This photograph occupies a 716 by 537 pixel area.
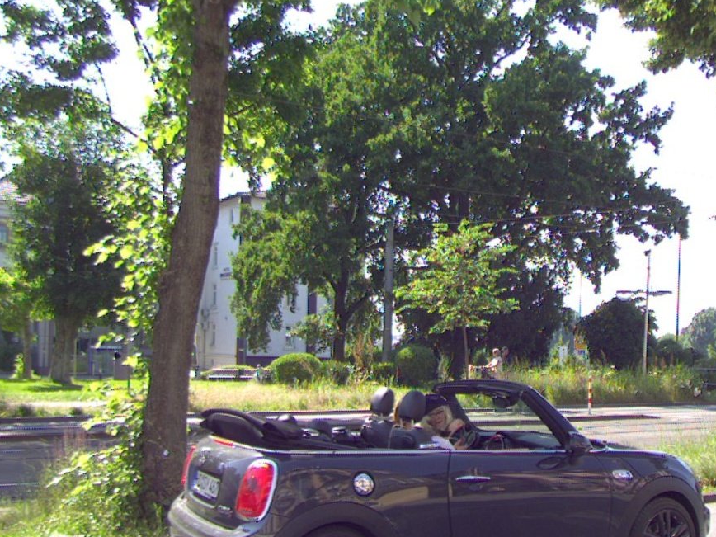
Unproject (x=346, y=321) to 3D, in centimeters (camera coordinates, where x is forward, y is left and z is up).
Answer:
(5812, 79, -366)

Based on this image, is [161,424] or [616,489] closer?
[616,489]

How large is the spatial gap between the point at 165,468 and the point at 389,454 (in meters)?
3.15

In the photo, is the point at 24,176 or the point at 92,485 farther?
the point at 24,176

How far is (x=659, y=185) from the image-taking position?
3869 centimetres

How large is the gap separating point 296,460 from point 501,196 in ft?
120

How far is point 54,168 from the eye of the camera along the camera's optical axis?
139ft

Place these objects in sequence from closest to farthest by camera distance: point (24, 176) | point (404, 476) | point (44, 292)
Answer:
point (404, 476) → point (44, 292) → point (24, 176)

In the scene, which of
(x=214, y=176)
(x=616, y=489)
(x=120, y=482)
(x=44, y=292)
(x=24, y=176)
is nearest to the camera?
(x=616, y=489)

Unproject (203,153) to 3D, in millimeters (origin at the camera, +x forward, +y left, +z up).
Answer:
(7230, 1326, 937)

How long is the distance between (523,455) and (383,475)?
0.99 meters

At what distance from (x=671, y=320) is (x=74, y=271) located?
38.9 metres

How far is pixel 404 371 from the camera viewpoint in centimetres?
2972

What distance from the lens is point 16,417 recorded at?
53.8 feet

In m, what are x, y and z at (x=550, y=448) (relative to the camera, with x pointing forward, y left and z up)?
(5.00, -1.22, -1.09)

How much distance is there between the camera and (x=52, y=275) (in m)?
40.6

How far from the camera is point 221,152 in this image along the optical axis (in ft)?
24.8

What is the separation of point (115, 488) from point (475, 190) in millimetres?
31494

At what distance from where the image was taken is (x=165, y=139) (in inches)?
303

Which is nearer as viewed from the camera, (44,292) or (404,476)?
(404,476)

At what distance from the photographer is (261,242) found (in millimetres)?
38339

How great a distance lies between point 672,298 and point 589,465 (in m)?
54.6

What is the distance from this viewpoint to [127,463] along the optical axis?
22.9ft
